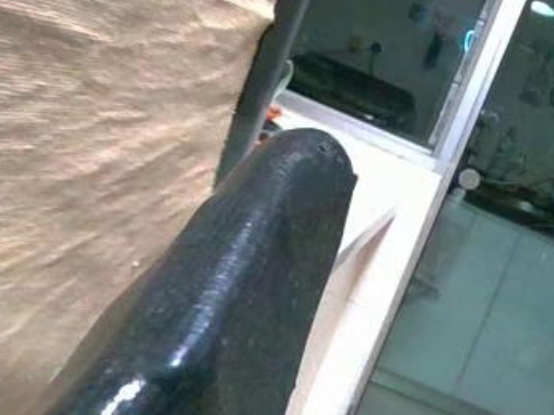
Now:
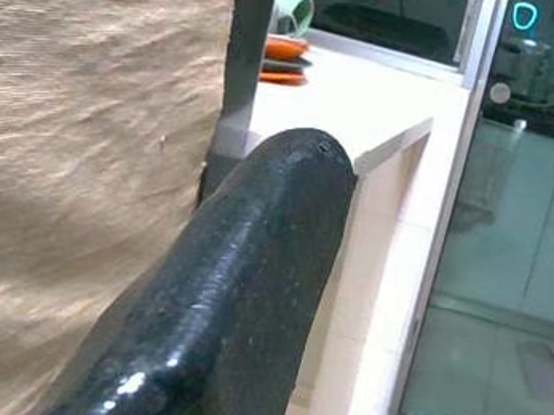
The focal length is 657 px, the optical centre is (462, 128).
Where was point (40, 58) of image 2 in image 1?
[17, 200]
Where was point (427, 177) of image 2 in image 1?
[378, 254]
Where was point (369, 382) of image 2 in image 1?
out of view
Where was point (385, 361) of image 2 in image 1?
out of view
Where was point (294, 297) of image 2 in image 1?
on the gripper
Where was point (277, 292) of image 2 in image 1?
on the gripper
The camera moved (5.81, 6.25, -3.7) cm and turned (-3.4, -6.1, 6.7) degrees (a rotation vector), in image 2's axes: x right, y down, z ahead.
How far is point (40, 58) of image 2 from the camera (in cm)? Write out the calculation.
In image 1: (17, 200)
Lens distortion: small
Without the rotation = (17, 200) rotated by (3.4, 6.1, -6.7) degrees = (123, 202)
Parallax in y = 202 − 58 = 144 px
Pixels from centre = 202 − 128 = 74 px
Depth = (focal length × move down − pixels from centre × move ahead) ÷ parallax = (657 × 6.25 − 74 × (-3.7)) ÷ 144 = (4106.25 − (-273.8)) ÷ 144 = 4380.05 ÷ 144 = 30.4 cm
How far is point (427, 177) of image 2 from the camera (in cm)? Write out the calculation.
In image 1: (378, 254)
Lens distortion: small
Without the rotation = (378, 254) rotated by (3.4, 6.1, -6.7) degrees = (461, 218)
Parallax in y = 218 − 177 = 41 px
Pixels from centre = 218 − 128 = 90 px
Depth = (focal length × move down − pixels from centre × move ahead) ÷ parallax = (657 × 6.25 − 90 × (-3.7)) ÷ 41 = (4106.25 − (-333)) ÷ 41 = 4439.25 ÷ 41 = 108.3 cm
